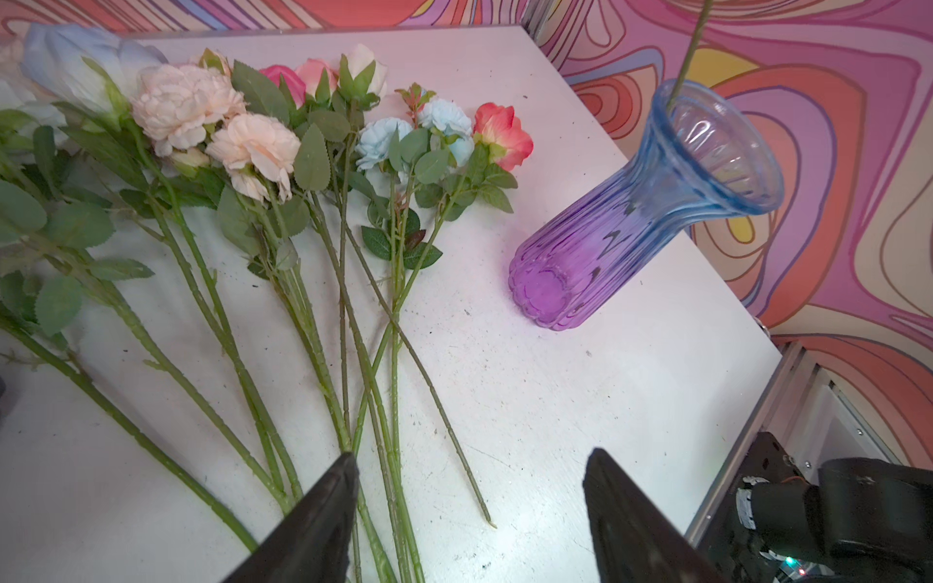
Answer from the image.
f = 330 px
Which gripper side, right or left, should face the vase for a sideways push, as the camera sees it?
right
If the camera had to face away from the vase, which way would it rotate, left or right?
left
